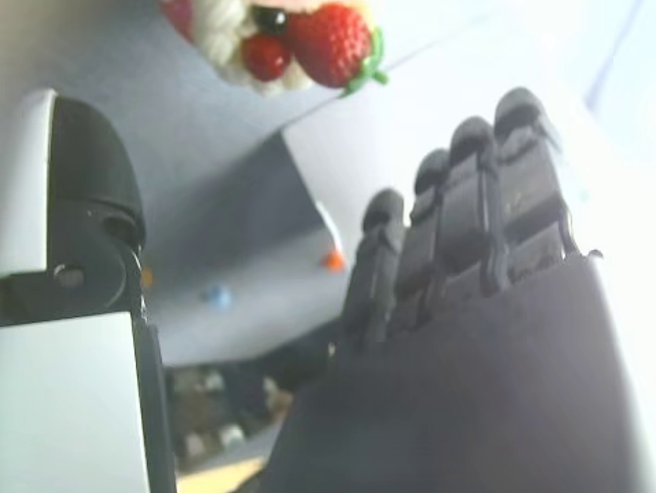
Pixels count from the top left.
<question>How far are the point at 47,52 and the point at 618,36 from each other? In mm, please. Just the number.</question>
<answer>360</answer>
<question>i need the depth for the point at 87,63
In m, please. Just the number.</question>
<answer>0.18</answer>
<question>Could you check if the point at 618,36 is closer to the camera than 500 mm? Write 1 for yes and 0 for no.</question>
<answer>1</answer>
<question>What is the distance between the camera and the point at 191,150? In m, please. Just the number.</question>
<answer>0.25</answer>
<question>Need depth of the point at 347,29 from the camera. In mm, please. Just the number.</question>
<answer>123</answer>
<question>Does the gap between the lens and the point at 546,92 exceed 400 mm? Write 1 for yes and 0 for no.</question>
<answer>0</answer>
